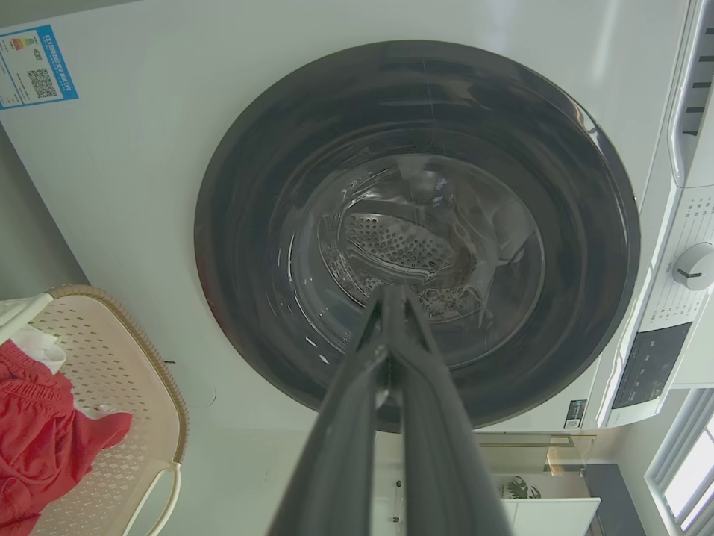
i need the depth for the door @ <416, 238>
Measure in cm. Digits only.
44.0
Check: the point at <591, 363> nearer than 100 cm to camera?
Yes.
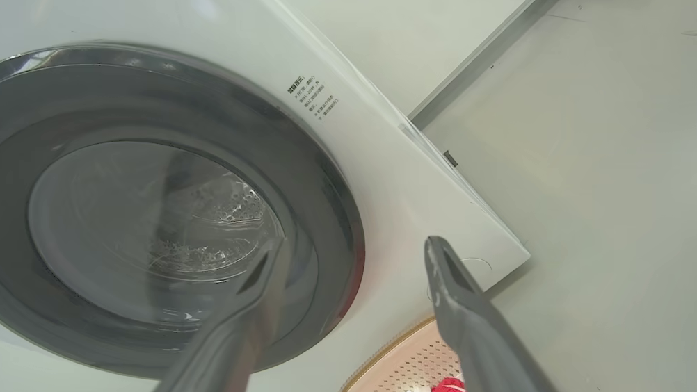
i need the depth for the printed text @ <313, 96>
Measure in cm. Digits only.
37.8
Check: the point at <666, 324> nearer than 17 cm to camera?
No.
